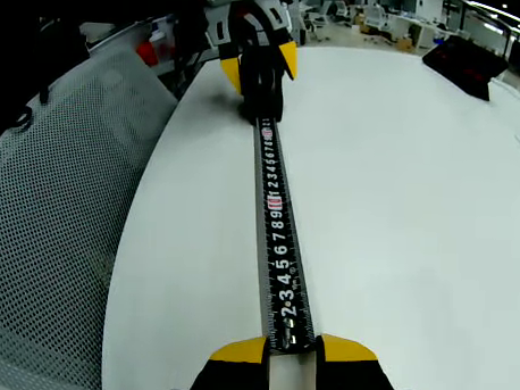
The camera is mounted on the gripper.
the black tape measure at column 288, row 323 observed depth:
12.1 cm
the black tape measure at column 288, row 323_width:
2.4 cm
